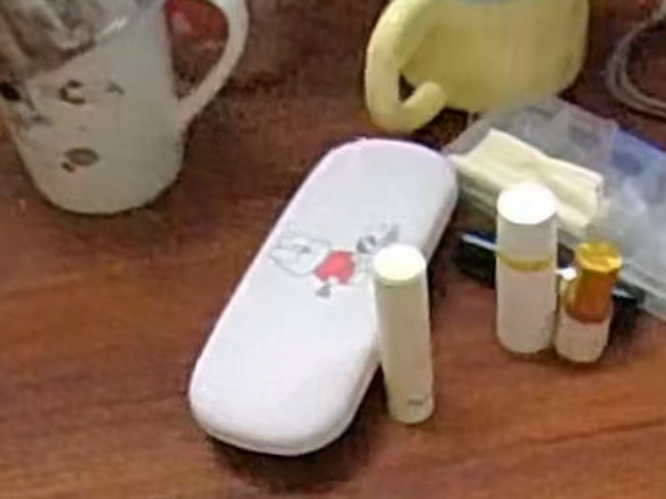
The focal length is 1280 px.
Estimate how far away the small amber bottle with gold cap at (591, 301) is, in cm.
47.2
